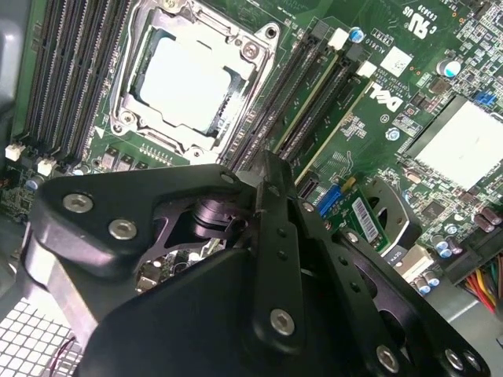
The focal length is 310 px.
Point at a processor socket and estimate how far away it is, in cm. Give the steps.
Pixel: (196, 70)
Opposite edges: (122, 62), (253, 99)
Size in the image = sqrt((253 - 122)^2 + (99 - 62)^2) = 136 px
Actual size ≈ 7.6 cm
Depth = focal length * actual size / size in the image = 310 * 7.6 / 136 = 17.3 cm
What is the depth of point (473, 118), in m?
0.173
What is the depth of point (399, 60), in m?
0.168
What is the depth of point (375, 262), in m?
0.114
